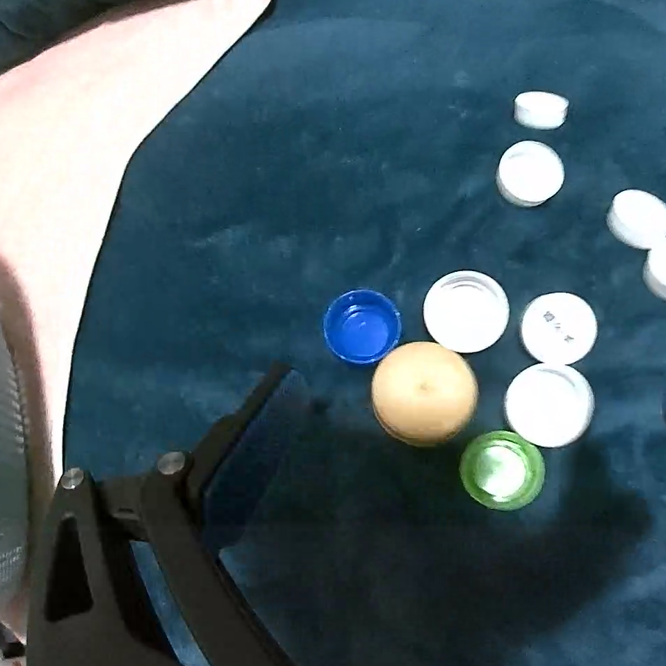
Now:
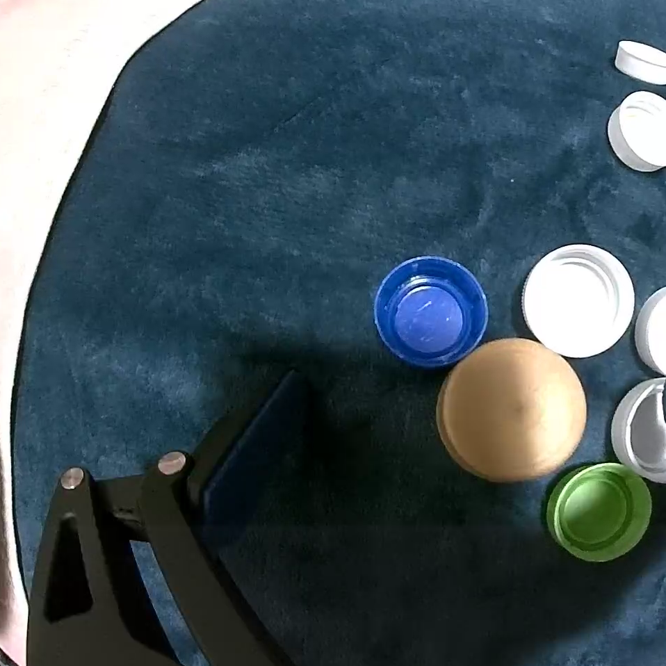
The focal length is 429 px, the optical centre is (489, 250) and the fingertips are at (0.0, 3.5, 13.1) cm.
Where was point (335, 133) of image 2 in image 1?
[291, 208]
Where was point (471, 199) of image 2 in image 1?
[387, 246]
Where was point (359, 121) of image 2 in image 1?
[307, 196]
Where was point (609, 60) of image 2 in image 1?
[510, 112]
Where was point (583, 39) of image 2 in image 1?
[490, 96]
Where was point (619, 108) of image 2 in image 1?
[502, 158]
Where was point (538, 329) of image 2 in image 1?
[435, 334]
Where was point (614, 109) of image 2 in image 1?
[500, 160]
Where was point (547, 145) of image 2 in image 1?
[445, 197]
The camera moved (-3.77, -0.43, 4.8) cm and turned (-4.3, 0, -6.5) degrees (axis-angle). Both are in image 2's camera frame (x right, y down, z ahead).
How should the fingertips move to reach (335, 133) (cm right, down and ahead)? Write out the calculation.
Same point in image 1: (291, 208)
Lens distortion: too large to triangulate
Depth ≈ 14.3 cm
Right of the camera ≈ -5.5 cm
Down from the camera ≈ -4.2 cm
Offset = (right, down, depth) - fingertips = (-5.5, -4.2, 14.3) - (0.0, 3.5, 13.1) = (-5.5, -7.7, 1.2) cm
Is that point where the fingertips would close? no
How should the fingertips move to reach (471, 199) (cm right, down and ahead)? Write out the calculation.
Same point in image 1: (387, 246)
Lens distortion: small
With the camera's turn undone = (387, 246) rotated by (4.3, 0, 6.5) degrees = (389, 202)
Shift in x = 389 - 471 = -82 px
Pixels from centre = 389 - 489 = -100 px
Depth = (focal length * move right - pixels from centre * move ahead) / shift = (429 * (-3.77) - (-100) * 4.8) / (-82) = (-1617.33 - (-480)) / (-82) = -1137.33 / (-82) = 13.9 cm
Right of the camera = (x - centre x) * depth / focal length = (471 - 489) * 13.9 / 429 = -0.6 cm
Down from the camera = (y - centre y) * depth / focal length = (199 - 250) * 13.9 / 429 = -1.7 cm
Offset = (right, down, depth) - fingertips = (-0.6, -1.7, 13.9) - (0.0, 3.5, 13.1) = (-0.6, -5.2, 0.8) cm
Is that point where the fingertips would close? no
